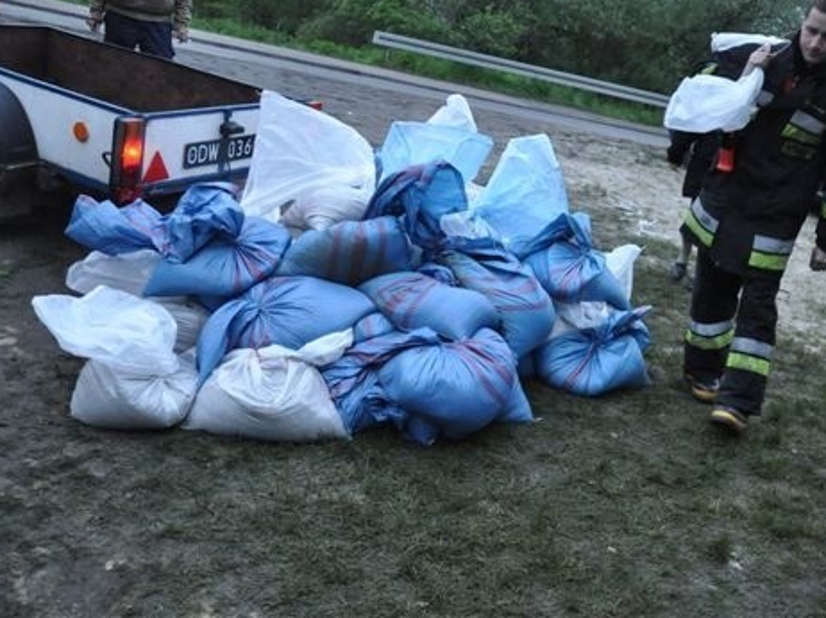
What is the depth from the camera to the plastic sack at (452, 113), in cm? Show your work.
Edge pixels: (426, 121), (475, 121)
True span parallel to the image plane ≈ 26.0 cm
Span in pixels = 475 - 426 = 49 px
Focal length ≈ 920 px
Depth = focal length × true span / span in pixels = 920 × 26.0 / 49 = 488.2 cm
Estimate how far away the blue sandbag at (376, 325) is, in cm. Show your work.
Edge pixels: (353, 342), (395, 329)
True span parallel to the image plane ≈ 17.0 cm
Span in pixels = √((395 - 353)² + (342 - 329)²) = 44 px
Depth = focal length × true span / span in pixels = 920 × 17.0 / 44 = 355.5 cm
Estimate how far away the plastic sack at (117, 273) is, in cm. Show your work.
Edge pixels: (67, 269), (152, 272)
True span parallel to the image plane ≈ 34.9 cm
Span in pixels = √((152 - 67)² + (272 - 269)²) = 85 px
Depth = focal length × true span / span in pixels = 920 × 34.9 / 85 = 377.7 cm
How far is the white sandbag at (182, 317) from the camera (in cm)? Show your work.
Edge pixels: (154, 298), (184, 352)
True span parallel to the image plane ≈ 24.0 cm
Span in pixels = √((184 - 154)² + (352 - 298)²) = 62 px
Depth = focal length × true span / span in pixels = 920 × 24.0 / 62 = 356.1 cm
